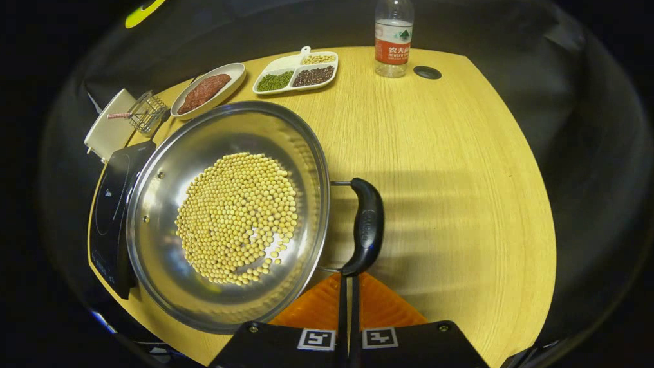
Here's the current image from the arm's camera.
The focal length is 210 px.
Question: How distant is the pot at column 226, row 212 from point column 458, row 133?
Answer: 12.7 in

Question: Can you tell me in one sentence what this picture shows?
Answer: A gripper is at the handle of a metal pan holding yellow soybean-like beans on a wooden table, with a divided dish of beans, a plate of something reddish, a wire basket and a plastic bottle behind it.

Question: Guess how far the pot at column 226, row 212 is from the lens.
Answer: 8.9 in

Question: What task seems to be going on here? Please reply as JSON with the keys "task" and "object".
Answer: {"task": "gripping or moving a pan by its handle", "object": "metal pan with yellow beans in it"}

